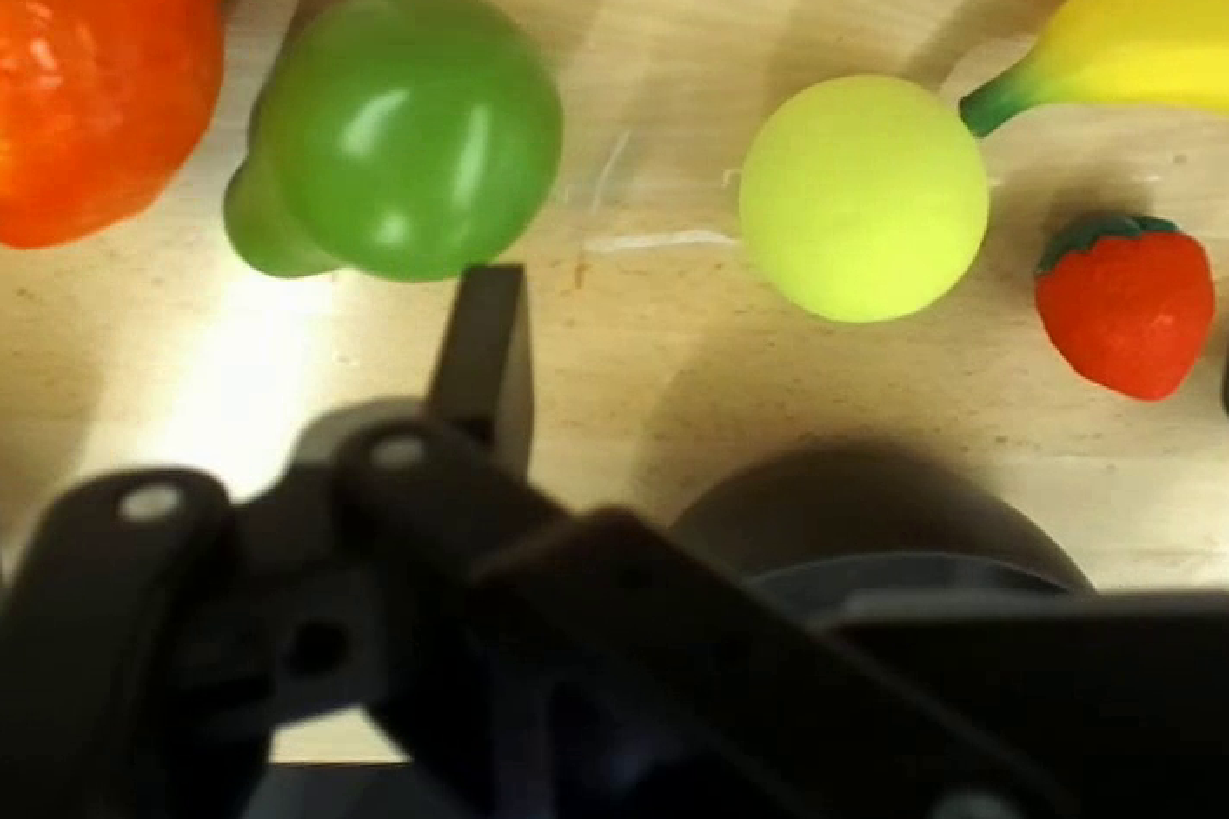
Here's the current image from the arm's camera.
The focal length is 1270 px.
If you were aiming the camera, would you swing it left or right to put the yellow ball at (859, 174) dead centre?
Right.
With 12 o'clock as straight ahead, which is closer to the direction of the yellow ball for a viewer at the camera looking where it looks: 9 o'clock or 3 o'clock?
3 o'clock.
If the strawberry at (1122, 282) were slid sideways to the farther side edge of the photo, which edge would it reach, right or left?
Left.
